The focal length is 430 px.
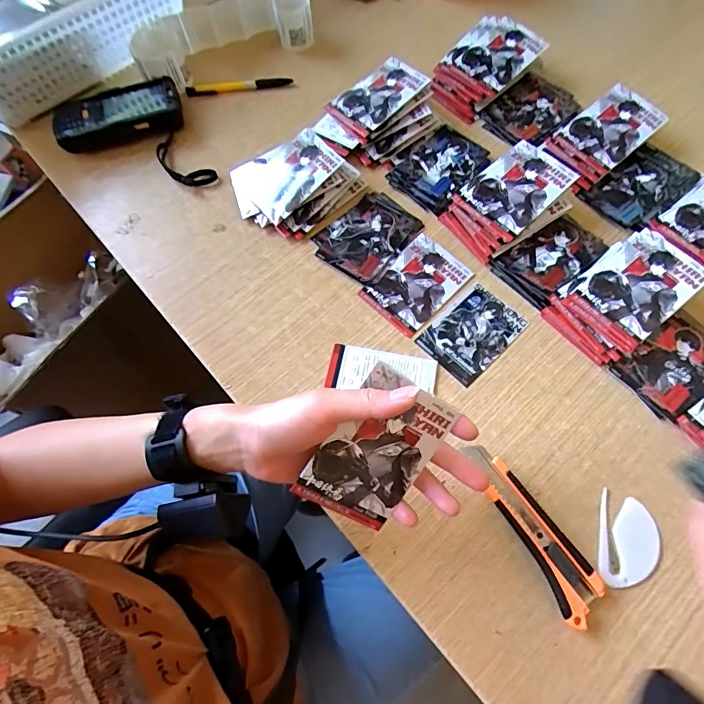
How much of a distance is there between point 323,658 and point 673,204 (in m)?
0.64

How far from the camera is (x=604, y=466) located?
381 mm

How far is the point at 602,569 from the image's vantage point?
347 mm

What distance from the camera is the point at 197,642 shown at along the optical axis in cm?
33.2

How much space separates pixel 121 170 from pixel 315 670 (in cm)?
64.3

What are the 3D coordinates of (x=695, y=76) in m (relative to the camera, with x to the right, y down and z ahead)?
(0.462, -0.370, 0.575)

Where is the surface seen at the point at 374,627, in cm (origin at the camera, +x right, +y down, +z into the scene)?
(2.7, 33.8, 52.5)

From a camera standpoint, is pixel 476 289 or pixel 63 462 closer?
pixel 63 462

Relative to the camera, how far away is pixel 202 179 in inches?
20.40

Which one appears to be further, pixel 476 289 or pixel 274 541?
pixel 274 541

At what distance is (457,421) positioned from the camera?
0.973 feet

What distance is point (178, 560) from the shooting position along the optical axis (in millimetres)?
406

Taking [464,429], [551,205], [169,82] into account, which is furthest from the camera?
[169,82]

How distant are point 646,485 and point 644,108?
1.411ft

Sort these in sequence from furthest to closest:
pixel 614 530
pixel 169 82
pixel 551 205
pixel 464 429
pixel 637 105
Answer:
pixel 169 82 > pixel 637 105 > pixel 551 205 > pixel 614 530 > pixel 464 429

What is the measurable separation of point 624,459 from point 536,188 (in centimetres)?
28.2

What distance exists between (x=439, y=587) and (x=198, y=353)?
309 mm

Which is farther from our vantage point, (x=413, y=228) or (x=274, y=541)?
(x=274, y=541)

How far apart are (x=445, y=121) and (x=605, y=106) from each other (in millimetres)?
187

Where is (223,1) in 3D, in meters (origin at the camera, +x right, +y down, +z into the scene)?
(-0.183, -0.498, 0.609)

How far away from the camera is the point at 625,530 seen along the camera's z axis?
0.36 meters

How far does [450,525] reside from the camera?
0.36 meters

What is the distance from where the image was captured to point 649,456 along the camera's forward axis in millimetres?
381
